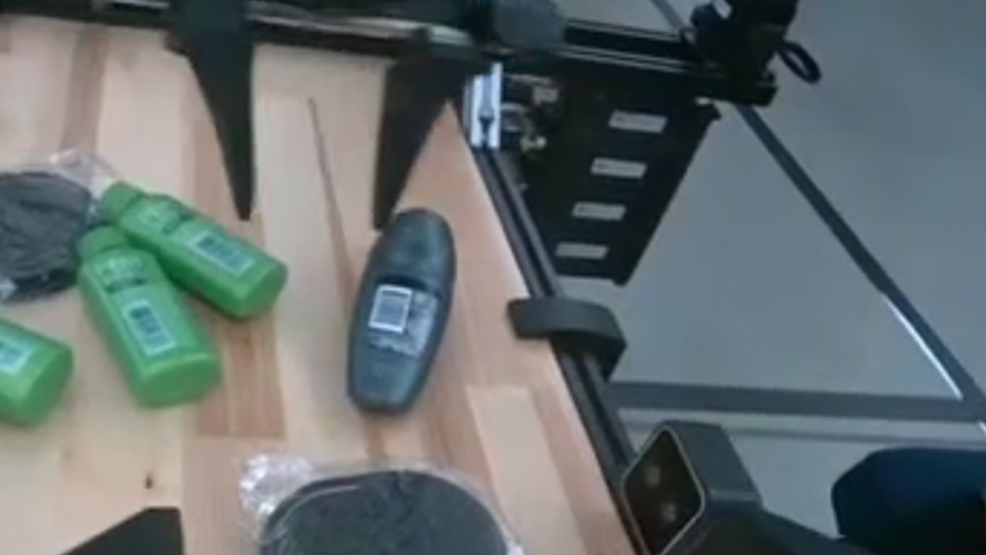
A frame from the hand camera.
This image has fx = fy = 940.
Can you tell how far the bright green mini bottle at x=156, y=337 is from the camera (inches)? 15.5
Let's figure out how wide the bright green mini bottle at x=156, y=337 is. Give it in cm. 3.6
